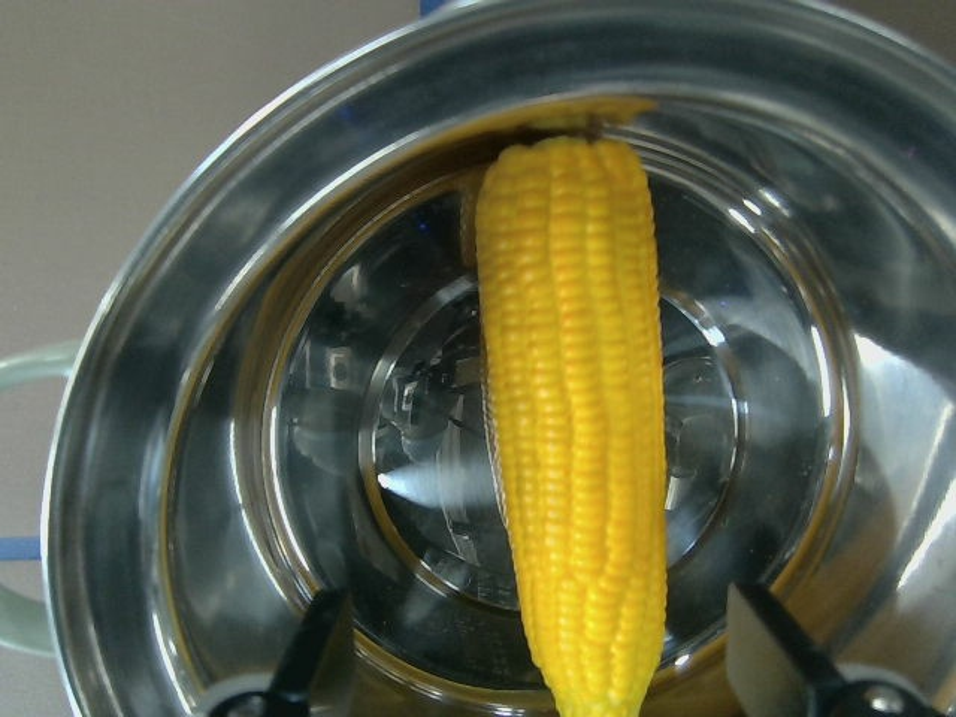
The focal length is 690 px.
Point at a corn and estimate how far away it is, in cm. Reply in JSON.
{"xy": [565, 247], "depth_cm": 16.9}
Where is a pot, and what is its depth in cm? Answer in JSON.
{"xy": [271, 447], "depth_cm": 20.2}
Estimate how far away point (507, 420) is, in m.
0.184
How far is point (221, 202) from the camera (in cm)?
12.7
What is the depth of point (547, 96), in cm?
13.5
